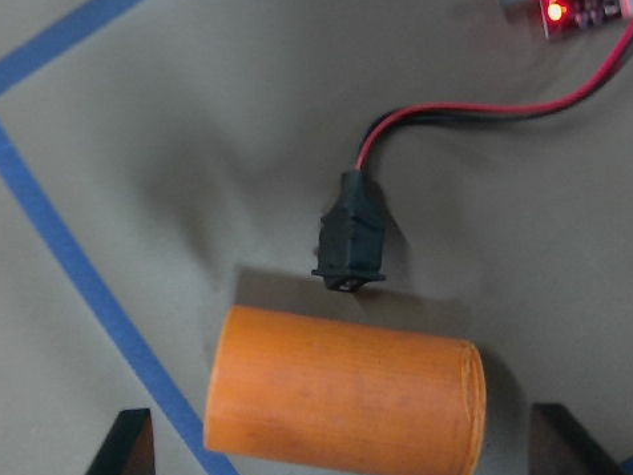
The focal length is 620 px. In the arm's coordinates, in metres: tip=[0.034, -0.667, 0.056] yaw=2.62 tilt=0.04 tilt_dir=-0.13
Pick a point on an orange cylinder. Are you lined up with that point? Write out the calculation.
Orange cylinder: pixel (345, 394)
Where the gripper would land: (333, 381)
Offset right in the picture ≈ 0.004 m
Offset up in the picture ≈ -0.003 m
Picture right, in the arm's axes = (cos(yaw), sin(yaw)) = (cos(2.62), sin(2.62)) = (-0.867, 0.498)
Picture up, in the arm's axes = (-sin(yaw), cos(yaw)) = (-0.498, -0.867)
Move = offset right × picture right + offset up × picture up = 0.004 × (-0.867, 0.498) + (-0.003) × (-0.498, -0.867) = (-0.002, 0.005) m
New position = tip + move = (0.034, -0.667) + (-0.002, 0.005) = (0.032, -0.662) m
Distance to move = √((-0.002)² + 0.005²) = 0.005 m
Lined up (within 0.02 m)? 0.005 < 0.02, so yes
